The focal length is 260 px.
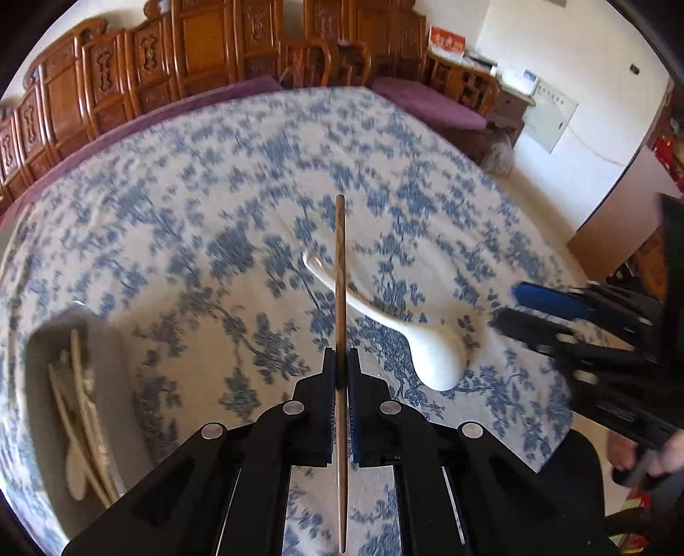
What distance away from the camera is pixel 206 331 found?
197 millimetres

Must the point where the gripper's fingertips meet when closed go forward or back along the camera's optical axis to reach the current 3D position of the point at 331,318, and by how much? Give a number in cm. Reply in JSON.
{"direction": "forward", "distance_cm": 8.7}

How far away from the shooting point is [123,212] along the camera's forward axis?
0.254m

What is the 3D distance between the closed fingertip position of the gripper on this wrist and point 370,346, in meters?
0.083

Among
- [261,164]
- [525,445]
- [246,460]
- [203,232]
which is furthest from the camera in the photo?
[261,164]

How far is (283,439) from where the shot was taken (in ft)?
0.219

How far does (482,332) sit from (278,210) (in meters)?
0.247

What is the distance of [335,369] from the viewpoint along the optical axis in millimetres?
107

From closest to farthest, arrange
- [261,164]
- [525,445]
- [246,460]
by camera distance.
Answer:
[246,460] → [525,445] → [261,164]

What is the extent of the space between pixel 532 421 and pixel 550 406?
0.035m

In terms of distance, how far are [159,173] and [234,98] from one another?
673 mm

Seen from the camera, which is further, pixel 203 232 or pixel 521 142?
pixel 521 142

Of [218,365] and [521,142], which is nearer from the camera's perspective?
[218,365]

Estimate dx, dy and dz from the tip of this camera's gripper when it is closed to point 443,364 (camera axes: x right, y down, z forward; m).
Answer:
(0.079, 0.022, 0.057)

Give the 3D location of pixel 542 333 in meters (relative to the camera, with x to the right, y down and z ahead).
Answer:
(0.109, 0.023, 0.111)

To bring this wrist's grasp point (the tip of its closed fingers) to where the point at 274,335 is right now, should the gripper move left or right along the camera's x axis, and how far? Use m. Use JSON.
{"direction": "left", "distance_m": 0.054}

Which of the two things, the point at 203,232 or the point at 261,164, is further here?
the point at 261,164

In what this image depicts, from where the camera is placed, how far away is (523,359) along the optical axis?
21.6 cm

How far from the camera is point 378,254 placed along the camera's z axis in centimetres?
25.8

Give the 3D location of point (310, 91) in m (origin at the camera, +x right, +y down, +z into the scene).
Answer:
(-0.076, -0.487, 0.503)

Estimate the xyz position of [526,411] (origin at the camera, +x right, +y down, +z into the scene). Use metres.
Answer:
(0.179, 0.116, 0.188)

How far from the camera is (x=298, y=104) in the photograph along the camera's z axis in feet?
1.459

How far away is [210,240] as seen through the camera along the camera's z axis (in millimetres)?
244

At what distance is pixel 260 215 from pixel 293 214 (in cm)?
3.6

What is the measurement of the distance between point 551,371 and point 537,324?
169 millimetres

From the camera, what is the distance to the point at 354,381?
0.096 meters

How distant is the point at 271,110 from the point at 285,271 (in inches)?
15.70
